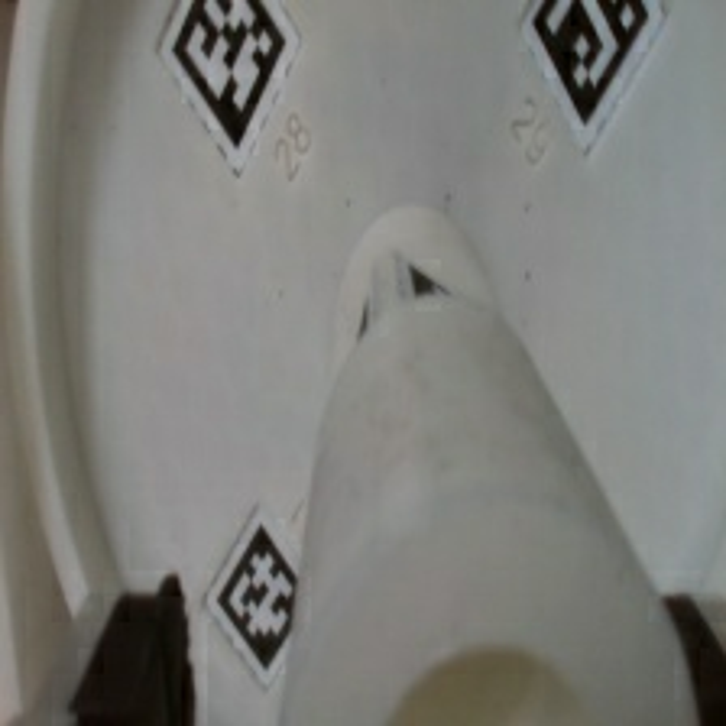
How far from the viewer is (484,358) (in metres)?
0.066

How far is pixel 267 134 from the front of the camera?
0.131m

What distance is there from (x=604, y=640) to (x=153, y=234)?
12.3 centimetres

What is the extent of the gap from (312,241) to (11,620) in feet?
0.320

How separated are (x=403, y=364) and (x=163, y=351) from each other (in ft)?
0.320

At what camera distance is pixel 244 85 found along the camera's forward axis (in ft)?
0.424

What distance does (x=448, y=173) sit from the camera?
13.2 centimetres

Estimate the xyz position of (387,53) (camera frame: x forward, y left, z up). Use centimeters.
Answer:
(12.7, -0.5, 4.2)

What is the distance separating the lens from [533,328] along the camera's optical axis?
0.458 feet

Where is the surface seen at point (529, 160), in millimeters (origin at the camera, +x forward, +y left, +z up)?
(132, -41, 28)

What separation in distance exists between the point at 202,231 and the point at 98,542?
6.1 centimetres

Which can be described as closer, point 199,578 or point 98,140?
point 98,140

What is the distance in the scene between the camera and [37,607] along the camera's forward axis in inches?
5.58

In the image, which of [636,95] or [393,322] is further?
[636,95]

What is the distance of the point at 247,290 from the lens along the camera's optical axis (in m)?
0.139

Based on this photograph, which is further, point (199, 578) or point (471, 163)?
point (199, 578)

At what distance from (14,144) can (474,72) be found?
0.111 meters

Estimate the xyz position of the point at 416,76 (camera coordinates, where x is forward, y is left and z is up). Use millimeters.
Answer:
(128, -12, 40)

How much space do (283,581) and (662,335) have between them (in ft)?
0.375

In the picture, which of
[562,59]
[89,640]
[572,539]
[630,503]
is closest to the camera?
[572,539]

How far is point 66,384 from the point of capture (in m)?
0.141

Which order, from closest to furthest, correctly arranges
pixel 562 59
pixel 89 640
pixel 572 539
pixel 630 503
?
1. pixel 572 539
2. pixel 89 640
3. pixel 562 59
4. pixel 630 503

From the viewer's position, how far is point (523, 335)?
140 millimetres
